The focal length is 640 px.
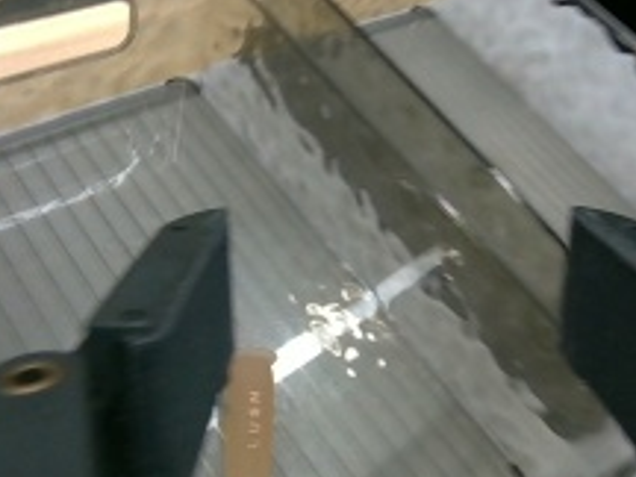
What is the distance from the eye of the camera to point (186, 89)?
0.327 metres

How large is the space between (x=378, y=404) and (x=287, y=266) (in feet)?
0.232

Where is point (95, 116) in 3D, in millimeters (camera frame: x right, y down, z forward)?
(-105, -58, 305)

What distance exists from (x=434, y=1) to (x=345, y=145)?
0.704 feet

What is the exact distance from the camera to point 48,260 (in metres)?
0.258

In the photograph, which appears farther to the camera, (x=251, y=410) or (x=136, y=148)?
(x=136, y=148)

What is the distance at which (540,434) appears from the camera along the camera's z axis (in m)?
0.237

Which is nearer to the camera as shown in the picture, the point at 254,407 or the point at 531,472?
the point at 254,407

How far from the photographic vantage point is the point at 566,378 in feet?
0.701

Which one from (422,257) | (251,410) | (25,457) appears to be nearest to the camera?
(25,457)

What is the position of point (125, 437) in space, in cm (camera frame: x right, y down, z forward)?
(-2.1, 2.2, 7.2)

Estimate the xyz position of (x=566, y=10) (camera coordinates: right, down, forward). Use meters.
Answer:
(0.142, -0.130, 0.350)

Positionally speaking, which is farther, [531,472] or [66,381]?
[531,472]

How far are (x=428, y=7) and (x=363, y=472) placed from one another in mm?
309

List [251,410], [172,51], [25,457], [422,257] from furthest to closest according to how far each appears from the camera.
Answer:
[172,51] → [422,257] → [251,410] → [25,457]

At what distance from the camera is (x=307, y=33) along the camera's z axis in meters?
0.290

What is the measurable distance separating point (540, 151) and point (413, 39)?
109 mm

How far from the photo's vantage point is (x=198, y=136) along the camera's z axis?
1.025 ft

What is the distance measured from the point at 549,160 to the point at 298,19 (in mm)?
176

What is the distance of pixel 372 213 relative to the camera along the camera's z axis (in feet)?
0.854

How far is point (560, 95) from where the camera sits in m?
0.375

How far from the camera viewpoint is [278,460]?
0.775ft

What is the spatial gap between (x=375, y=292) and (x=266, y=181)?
0.248 feet
